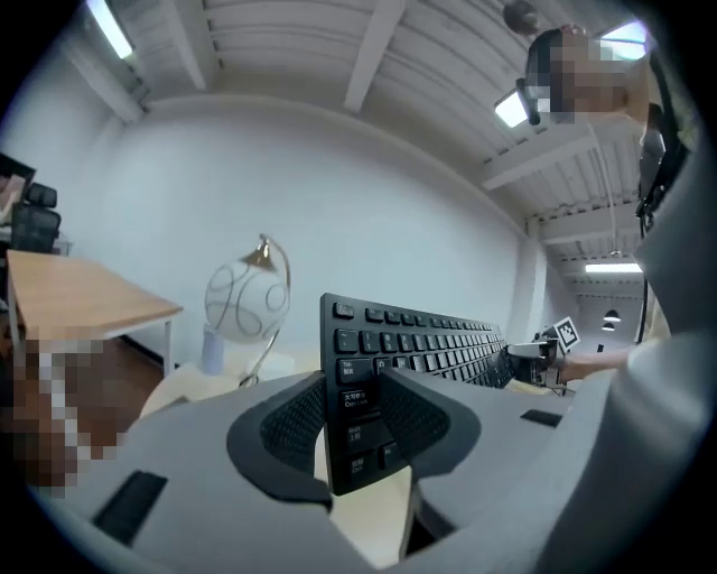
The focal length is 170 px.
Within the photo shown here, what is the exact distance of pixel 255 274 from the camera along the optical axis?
0.717 ft

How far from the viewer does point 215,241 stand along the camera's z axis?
1.042 meters

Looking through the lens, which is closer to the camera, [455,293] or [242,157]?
[242,157]

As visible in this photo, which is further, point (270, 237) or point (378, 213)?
point (378, 213)

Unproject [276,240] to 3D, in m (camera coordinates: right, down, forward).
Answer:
(-0.619, -0.335, 1.176)

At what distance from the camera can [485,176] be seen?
5.074 feet

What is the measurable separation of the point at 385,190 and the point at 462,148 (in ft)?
4.007

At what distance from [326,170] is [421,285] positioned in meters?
1.322

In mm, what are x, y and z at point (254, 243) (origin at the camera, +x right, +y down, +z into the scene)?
(-776, -309, 1132)

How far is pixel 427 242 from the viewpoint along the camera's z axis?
1.533m

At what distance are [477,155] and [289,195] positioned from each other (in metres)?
2.171

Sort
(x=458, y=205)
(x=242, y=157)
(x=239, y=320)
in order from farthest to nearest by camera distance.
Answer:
(x=458, y=205)
(x=242, y=157)
(x=239, y=320)

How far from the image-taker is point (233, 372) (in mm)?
443

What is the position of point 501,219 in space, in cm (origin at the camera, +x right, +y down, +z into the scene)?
(203.0, -93.7, 188.6)

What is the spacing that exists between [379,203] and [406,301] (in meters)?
0.902

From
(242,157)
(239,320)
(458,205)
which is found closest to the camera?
(239,320)

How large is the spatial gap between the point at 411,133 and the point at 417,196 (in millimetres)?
690

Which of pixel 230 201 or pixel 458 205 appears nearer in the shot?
pixel 230 201

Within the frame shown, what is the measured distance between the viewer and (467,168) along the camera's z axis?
1.548 meters

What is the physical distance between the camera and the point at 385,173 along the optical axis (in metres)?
1.379

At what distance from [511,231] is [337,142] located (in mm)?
2650

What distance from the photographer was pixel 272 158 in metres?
1.107

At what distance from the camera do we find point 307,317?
1.266 meters
